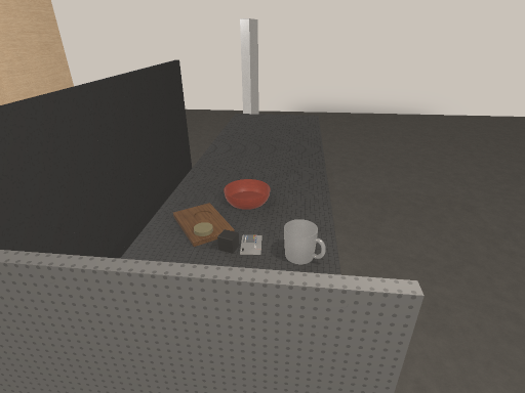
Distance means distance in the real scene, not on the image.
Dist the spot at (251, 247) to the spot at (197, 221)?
19.1 cm

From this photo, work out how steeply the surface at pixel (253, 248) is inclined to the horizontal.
0°

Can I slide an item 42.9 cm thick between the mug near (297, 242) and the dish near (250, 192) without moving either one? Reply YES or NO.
NO

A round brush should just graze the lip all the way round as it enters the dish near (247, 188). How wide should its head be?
14.5 cm

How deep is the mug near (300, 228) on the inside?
7.4 cm

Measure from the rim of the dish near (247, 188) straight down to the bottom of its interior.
4.0 cm

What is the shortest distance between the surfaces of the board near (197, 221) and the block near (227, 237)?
2.5 cm

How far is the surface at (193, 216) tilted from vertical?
86°

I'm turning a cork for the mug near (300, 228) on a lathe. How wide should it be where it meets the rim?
7.6 cm

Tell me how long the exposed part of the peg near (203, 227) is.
1.2 cm

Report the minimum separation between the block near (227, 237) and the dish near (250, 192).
16.5 cm

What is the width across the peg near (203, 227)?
5.2 cm

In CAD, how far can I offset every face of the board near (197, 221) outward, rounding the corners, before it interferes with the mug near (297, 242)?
15.9 cm

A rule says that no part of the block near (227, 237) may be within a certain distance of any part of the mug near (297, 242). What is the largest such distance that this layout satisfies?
12.0 cm

